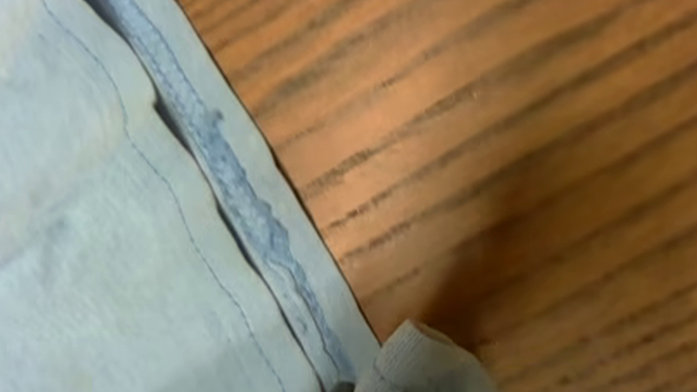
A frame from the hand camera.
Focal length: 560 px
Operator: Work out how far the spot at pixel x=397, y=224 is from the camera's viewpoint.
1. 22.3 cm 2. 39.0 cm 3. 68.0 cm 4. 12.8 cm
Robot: 4
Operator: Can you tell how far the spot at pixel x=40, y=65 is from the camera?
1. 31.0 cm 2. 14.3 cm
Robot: 2
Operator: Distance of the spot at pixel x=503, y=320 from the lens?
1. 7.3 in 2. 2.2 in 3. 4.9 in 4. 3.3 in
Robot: 3
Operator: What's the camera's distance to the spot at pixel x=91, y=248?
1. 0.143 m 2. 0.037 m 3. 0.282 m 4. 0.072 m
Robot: 1
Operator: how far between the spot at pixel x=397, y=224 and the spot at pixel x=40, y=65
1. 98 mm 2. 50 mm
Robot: 1
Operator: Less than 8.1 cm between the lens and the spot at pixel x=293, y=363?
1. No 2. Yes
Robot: 1
